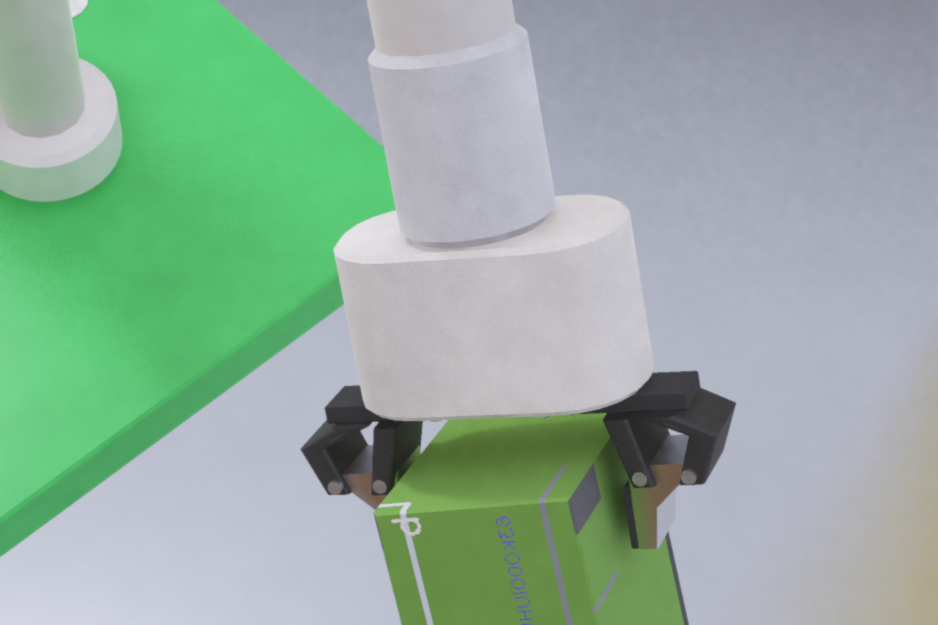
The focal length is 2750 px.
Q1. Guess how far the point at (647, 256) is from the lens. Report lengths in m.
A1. Roughly 2.45 metres

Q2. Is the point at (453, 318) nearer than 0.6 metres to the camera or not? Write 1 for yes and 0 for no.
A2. 0

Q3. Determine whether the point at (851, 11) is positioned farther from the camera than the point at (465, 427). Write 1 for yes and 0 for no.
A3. 1

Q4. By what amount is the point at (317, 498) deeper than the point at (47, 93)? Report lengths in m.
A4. Roughly 1.01 metres

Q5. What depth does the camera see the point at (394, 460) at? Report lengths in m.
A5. Roughly 0.84 metres

